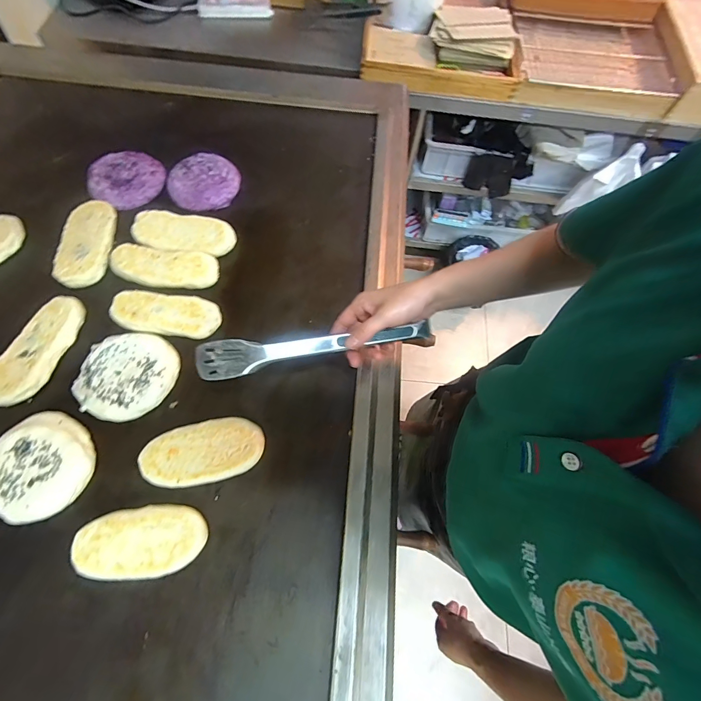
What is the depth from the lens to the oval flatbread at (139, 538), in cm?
41.9
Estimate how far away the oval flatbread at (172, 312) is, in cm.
52.1
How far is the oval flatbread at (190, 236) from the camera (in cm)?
57.3
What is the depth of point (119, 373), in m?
0.476
